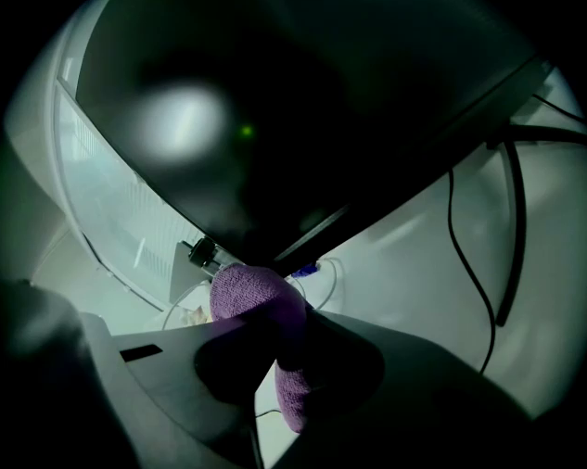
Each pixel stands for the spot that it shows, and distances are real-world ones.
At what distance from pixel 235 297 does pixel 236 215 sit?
55 millimetres

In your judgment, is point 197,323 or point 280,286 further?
point 197,323

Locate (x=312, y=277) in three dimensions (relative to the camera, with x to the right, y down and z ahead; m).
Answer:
(0.034, 0.076, 0.241)

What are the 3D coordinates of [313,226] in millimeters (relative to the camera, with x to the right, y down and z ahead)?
(12, -4, 78)

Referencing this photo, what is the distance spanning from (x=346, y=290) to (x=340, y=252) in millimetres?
68

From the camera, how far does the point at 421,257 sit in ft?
0.40

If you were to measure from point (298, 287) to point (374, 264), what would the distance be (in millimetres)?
142

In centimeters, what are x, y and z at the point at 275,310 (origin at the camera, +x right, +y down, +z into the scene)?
(-1.2, 5.1, 8.6)

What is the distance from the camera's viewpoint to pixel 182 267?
368mm

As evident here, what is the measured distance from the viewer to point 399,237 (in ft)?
0.51

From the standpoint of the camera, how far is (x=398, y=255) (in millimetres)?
146

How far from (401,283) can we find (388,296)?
2.1 centimetres

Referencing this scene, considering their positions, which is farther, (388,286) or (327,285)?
(327,285)

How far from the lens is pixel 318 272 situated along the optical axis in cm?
23.7

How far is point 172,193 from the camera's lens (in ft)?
0.24

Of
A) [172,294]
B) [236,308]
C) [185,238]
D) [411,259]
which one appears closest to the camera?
[236,308]

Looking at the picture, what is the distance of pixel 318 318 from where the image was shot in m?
0.08

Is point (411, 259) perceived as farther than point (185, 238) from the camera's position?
No

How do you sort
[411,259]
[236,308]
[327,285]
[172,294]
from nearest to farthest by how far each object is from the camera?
[236,308], [411,259], [327,285], [172,294]

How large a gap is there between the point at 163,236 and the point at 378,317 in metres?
0.55

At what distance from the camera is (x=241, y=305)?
0.275ft

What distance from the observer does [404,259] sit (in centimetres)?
13.7
